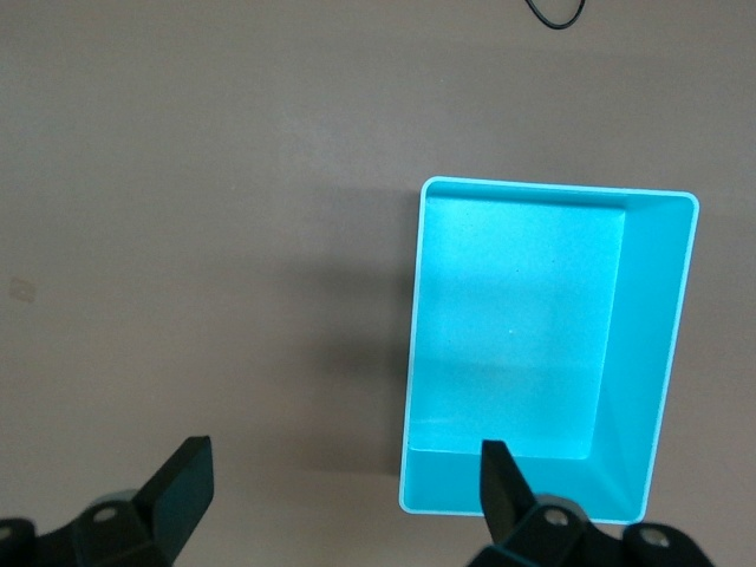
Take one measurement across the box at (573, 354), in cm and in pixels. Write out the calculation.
True span ≈ 25.4 cm
Opposite edges: (412, 343), (672, 362)
Apparent span = √((672 - 412)² + (362 - 343)²) = 261 px
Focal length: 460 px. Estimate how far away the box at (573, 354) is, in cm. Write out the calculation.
Distance from the camera = focal length · true span / apparent span = 460 · 25.4 / 261 = 44.8 cm
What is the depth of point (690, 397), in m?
0.527
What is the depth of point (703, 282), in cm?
50.3
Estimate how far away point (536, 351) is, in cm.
51.8
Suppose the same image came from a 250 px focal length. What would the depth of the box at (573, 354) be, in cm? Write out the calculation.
Distance from the camera = focal length · true span / apparent span = 250 · 25.4 / 261 = 24.3 cm
